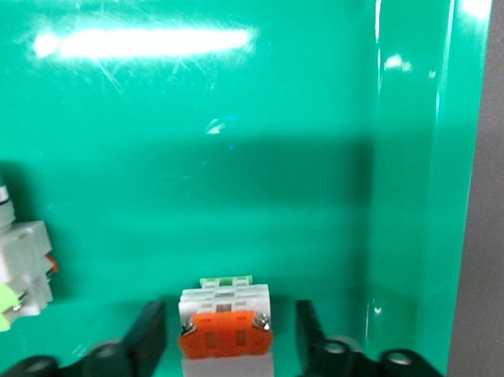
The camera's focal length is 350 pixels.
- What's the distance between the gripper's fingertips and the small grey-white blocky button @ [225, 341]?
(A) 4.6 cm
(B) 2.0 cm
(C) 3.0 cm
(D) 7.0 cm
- C
